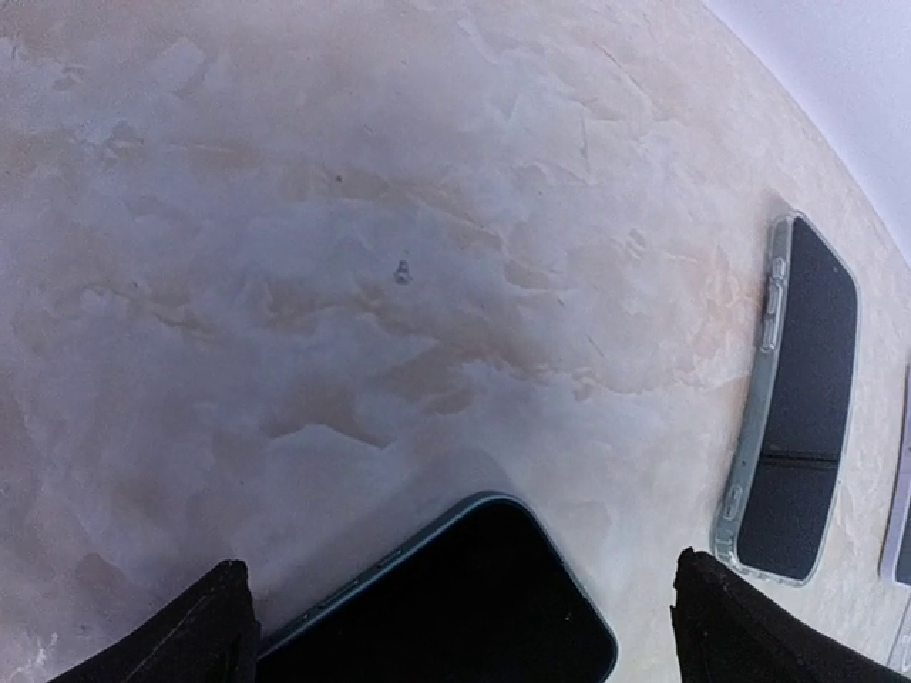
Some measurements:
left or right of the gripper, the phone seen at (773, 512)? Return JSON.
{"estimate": "right"}
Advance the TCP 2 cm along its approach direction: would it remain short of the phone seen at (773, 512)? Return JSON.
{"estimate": true}
